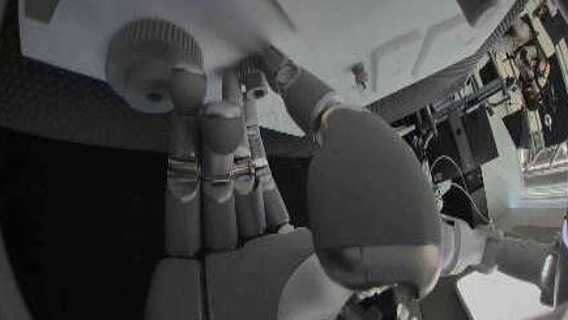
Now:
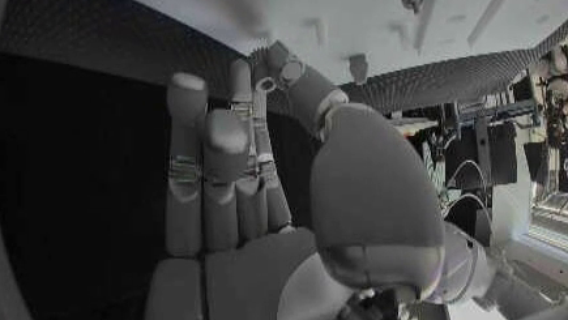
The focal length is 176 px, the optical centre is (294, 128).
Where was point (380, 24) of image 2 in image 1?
[345, 88]
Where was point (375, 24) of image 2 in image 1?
[342, 89]
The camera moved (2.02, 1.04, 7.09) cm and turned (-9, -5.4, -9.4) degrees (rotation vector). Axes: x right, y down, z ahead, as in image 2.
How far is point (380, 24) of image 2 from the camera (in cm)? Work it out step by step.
Match in image 1: (345, 88)
Lens distortion: too large to triangulate
Depth by eye ≈ 12.6 cm
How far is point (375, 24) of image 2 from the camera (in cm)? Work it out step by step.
Match in image 1: (342, 89)
Lens distortion: too large to triangulate
Depth by eye ≈ 12.7 cm
